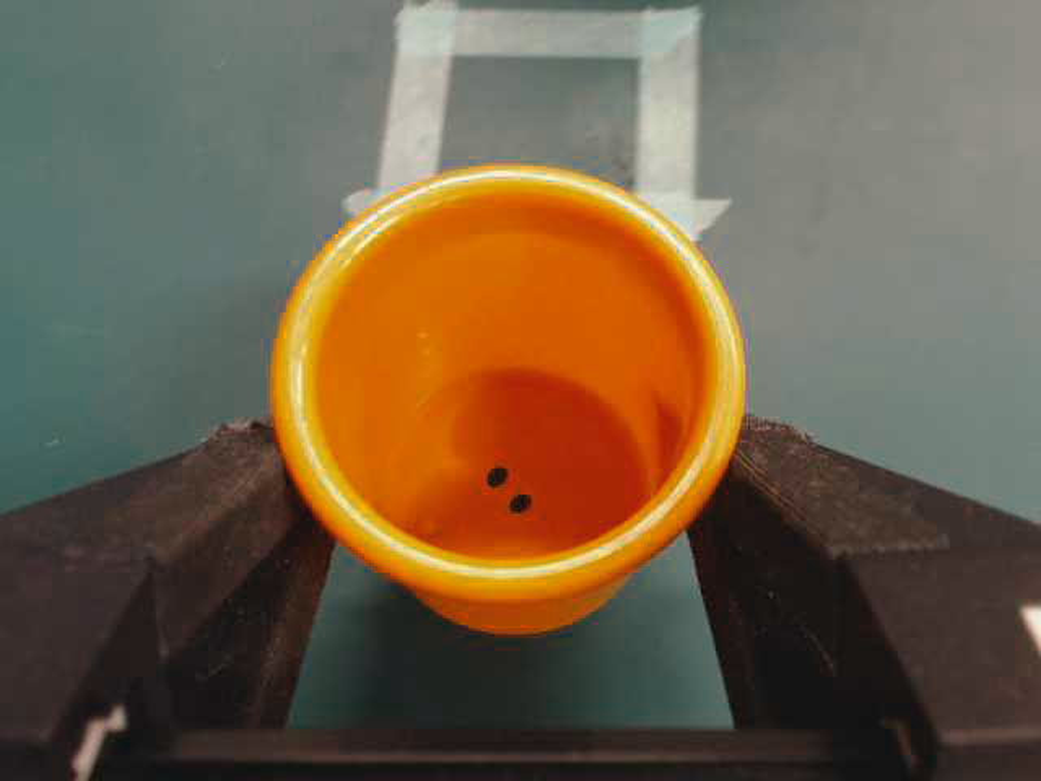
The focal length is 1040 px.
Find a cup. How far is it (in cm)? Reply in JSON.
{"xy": [508, 373], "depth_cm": 16.2}
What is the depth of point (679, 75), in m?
0.212
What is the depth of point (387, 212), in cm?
13.4
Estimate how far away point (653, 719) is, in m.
0.164
